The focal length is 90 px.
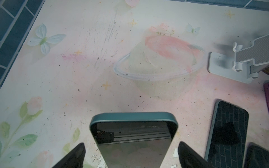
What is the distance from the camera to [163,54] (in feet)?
0.937

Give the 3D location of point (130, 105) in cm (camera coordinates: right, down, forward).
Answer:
(-0.1, 3.4, 24.6)

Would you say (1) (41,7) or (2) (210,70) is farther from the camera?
(1) (41,7)

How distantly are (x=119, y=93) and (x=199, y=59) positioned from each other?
10.00 inches

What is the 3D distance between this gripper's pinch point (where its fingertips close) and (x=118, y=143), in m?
0.015

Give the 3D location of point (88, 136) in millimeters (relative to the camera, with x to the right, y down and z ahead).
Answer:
(-102, 101, 229)

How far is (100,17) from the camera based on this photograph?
12.93 inches

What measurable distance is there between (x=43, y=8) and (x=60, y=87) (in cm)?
30.5

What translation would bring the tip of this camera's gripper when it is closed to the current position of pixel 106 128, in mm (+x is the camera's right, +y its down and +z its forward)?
(-18, -25, -22)

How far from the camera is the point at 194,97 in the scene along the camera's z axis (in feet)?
0.819

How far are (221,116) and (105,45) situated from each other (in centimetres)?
36.3

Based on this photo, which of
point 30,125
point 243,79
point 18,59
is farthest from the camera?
point 18,59

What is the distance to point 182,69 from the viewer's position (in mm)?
272

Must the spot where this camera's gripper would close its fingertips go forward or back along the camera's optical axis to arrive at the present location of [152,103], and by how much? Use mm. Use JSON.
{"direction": "forward", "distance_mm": 153}

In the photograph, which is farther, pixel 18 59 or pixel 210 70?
pixel 18 59

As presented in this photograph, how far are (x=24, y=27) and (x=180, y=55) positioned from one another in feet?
1.857

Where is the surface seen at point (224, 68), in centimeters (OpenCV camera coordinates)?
(26.7, -6.2, 26.7)

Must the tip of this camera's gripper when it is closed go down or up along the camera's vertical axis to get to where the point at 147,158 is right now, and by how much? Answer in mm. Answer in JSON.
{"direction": "down", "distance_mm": 19}

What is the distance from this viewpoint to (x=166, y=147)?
0.091m

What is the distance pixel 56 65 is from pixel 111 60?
0.162 meters

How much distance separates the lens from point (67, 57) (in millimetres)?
288

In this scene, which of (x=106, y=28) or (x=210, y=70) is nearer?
(x=210, y=70)

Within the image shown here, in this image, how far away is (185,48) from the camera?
290mm

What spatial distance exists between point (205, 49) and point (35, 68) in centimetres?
51.6

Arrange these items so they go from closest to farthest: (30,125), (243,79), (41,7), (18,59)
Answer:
(30,125) < (243,79) < (18,59) < (41,7)

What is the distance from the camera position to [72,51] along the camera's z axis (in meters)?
0.294

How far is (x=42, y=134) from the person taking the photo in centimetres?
23.2
